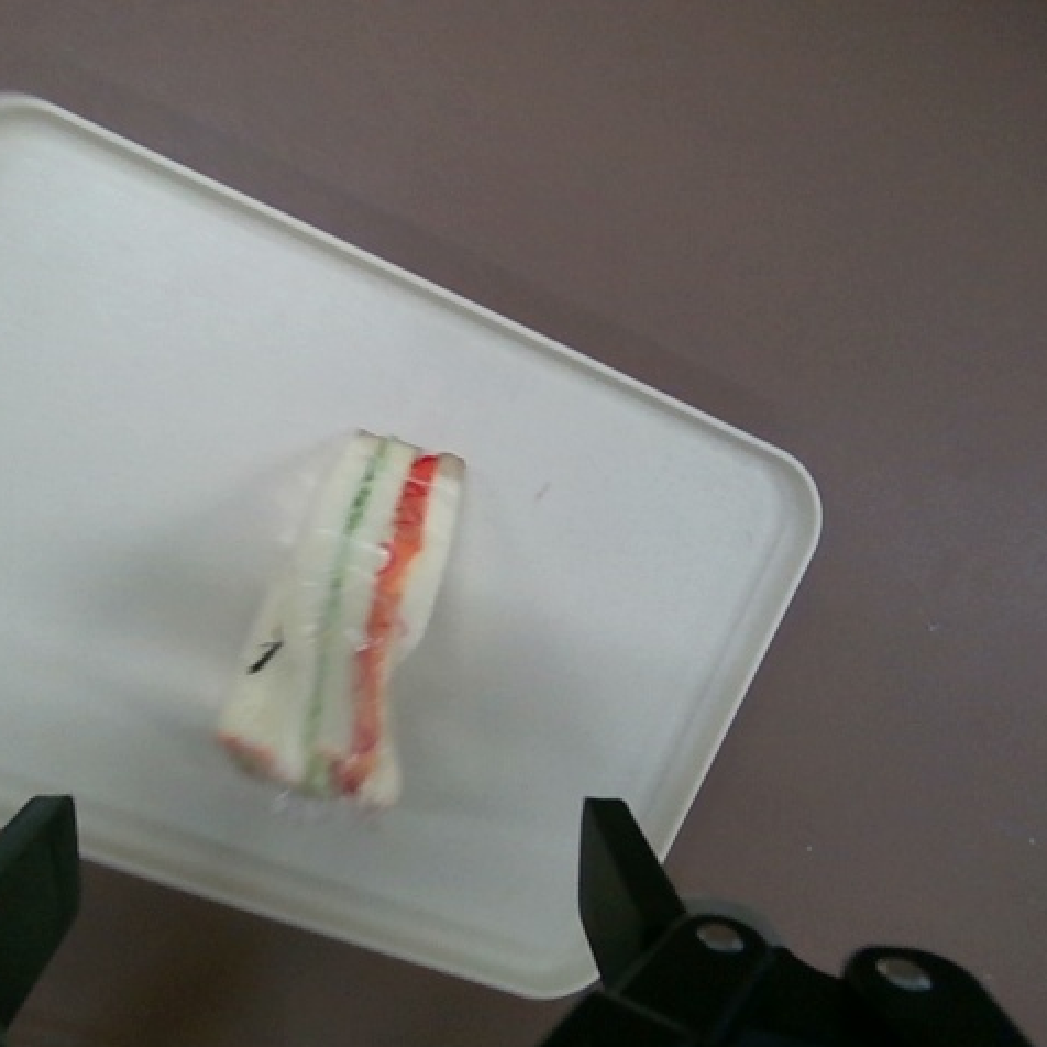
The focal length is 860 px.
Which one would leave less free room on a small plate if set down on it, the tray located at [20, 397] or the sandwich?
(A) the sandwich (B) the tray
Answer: B
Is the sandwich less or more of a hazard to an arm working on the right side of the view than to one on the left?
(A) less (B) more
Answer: A
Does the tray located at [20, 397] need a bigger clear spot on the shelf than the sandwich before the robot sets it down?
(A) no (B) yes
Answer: B
